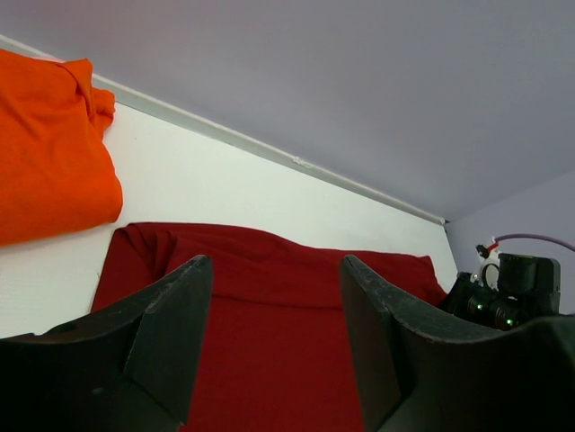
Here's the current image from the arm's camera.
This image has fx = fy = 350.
[request] Checking: how far is the red shirt at (269, 351) from my camera right now, in cm? Number only.
[reply] 44.9
[request] What's the camera depth reading for the point at (278, 329), in cm? Number only.
[reply] 47.1
[request] From where this photo was taken, how far away is the point at (383, 48), in cm? Number only.
[reply] 48.2
[request] Do you think the point at (359, 289) or the point at (212, 142) is closer to the camera?
[reply] point at (359, 289)
[request] Which would the camera see as farther away: the point at (87, 81) or the point at (266, 330)?
[reply] point at (266, 330)
